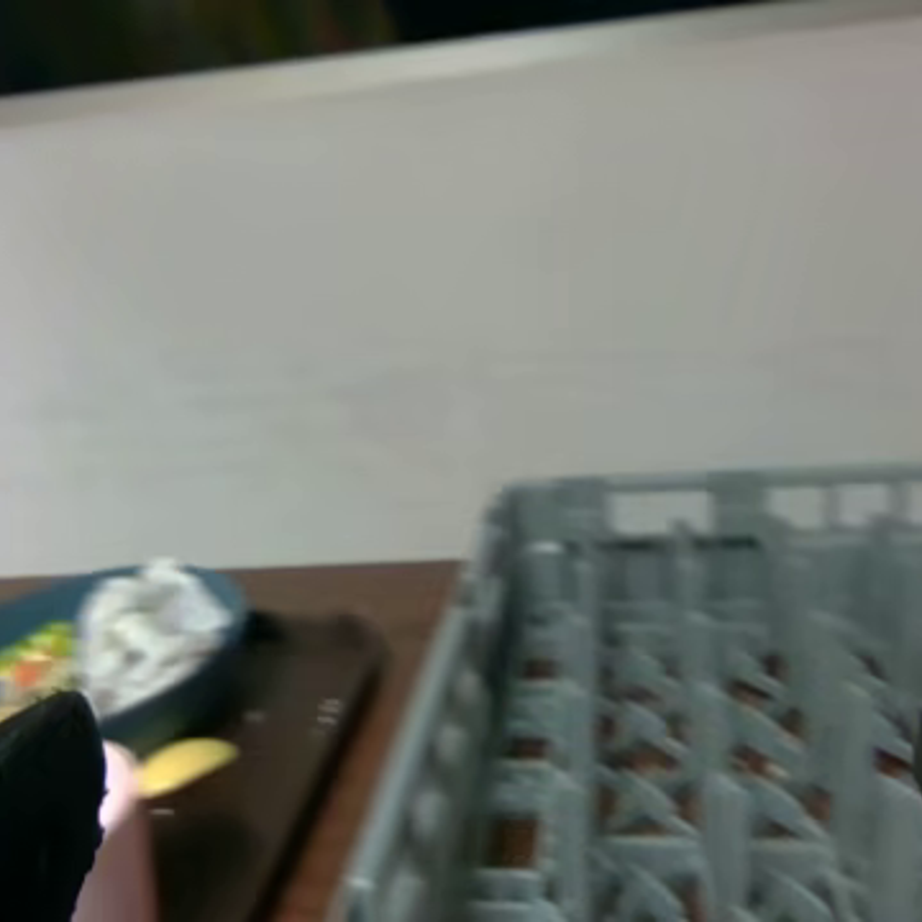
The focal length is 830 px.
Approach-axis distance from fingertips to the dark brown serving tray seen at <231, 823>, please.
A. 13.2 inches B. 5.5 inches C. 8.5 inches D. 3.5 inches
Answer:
C
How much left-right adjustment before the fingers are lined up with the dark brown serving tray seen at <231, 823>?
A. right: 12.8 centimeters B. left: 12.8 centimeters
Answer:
B
